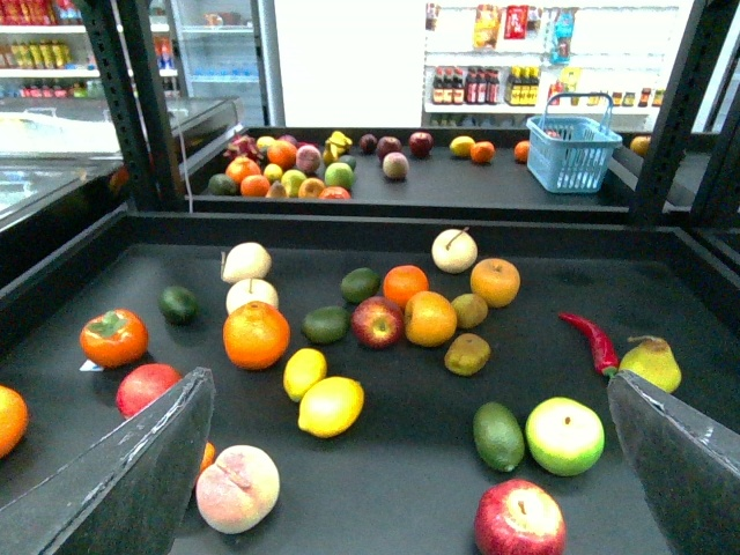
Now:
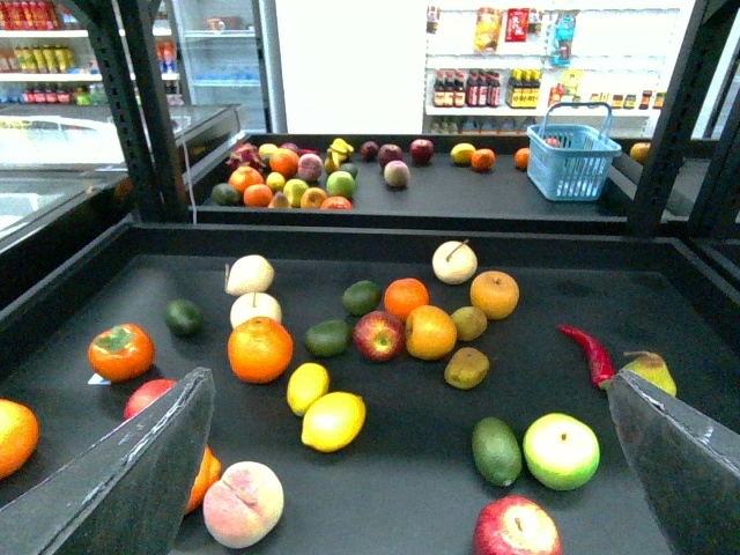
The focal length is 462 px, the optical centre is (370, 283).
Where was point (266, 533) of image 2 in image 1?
[261, 519]
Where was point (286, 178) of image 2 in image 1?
[283, 169]
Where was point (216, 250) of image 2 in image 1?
[213, 238]
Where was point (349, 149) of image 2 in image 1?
[348, 142]
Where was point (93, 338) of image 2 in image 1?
[85, 323]
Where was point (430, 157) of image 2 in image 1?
[429, 150]
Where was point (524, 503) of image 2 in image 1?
[527, 486]
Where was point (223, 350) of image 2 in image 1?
[219, 337]
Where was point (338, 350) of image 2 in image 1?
[335, 337]
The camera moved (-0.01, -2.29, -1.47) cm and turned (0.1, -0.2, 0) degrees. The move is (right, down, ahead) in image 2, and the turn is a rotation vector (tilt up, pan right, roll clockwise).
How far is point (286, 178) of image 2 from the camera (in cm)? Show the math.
Same point in image 1: (283, 169)
Lens distortion: small
With the camera's turn undone = (283, 169) rotated by (-0.1, 0.2, 0) degrees = (285, 170)
Shift in y = 170 - 178 = -8 px, too small to triangulate
Estimated depth ≈ 165.3 cm
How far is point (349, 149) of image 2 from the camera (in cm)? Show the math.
Same point in image 1: (348, 142)
Lens distortion: small
With the camera's turn undone = (348, 142) rotated by (-0.1, 0.2, 0) degrees = (350, 143)
Shift in y = 143 - 149 = -6 px, too small to triangulate
Estimated depth ≈ 195.1 cm
